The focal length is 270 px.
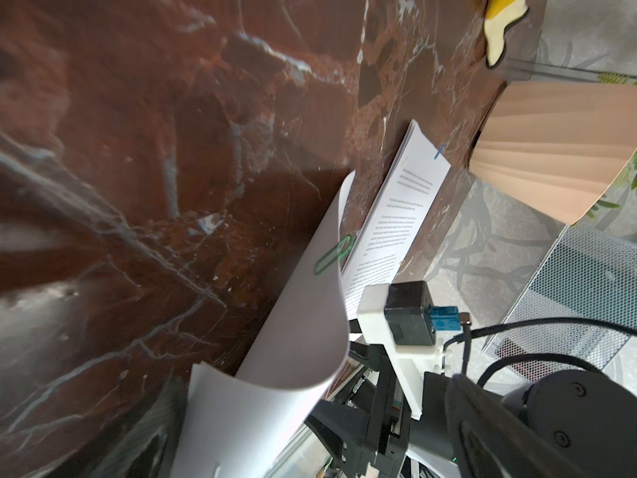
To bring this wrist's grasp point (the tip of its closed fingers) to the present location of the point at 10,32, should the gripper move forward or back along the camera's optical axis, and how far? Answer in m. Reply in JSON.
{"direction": "back", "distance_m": 0.036}

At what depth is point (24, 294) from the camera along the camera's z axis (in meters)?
0.084

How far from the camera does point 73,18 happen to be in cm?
6.6

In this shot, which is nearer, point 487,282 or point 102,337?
point 102,337

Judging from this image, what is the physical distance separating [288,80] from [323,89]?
0.026 m

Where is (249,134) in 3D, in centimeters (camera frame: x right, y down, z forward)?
(-3.1, -4.4, 12.0)

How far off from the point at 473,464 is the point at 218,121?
140 millimetres

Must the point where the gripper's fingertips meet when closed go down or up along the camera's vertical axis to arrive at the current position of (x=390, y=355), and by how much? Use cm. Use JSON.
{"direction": "down", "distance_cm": 2.6}

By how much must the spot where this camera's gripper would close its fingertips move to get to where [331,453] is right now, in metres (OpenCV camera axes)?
(0.013, 0.117, 0.128)

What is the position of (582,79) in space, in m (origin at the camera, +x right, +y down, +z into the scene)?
(0.579, -0.328, 0.597)

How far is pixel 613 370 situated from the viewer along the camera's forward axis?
584mm

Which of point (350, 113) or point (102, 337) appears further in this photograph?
point (350, 113)

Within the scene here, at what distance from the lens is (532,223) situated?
2.279 ft

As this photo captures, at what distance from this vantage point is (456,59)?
25.8cm

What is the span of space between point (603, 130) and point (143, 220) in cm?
54.0

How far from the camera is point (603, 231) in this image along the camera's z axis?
1.856 ft

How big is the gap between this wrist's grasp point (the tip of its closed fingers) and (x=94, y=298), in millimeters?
89

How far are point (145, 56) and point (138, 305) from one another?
0.300 ft

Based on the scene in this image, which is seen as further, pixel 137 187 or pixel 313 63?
pixel 313 63

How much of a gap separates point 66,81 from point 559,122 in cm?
54.2

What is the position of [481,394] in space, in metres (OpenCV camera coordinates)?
(0.050, 0.044, 0.083)

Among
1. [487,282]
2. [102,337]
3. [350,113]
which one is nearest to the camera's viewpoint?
[102,337]

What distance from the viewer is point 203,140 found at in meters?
0.105

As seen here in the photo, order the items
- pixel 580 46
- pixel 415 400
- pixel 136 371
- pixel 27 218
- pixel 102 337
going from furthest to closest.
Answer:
pixel 580 46, pixel 415 400, pixel 136 371, pixel 102 337, pixel 27 218

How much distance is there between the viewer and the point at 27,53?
0.063 m

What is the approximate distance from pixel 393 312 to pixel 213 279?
11.1cm

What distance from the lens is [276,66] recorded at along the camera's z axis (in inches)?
4.53
